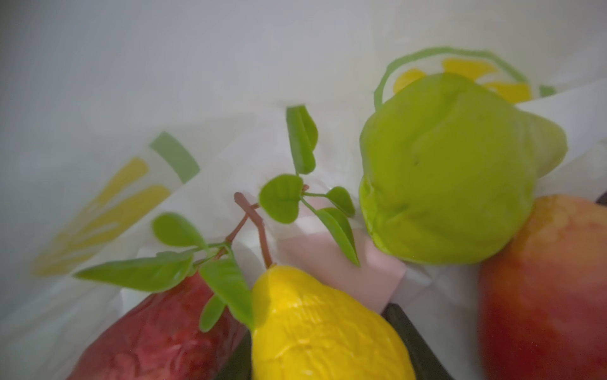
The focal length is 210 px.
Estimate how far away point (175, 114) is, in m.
0.19
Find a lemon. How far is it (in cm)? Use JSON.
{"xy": [319, 337], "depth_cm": 6.4}
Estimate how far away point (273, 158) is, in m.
0.14
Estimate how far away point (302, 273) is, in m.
0.08
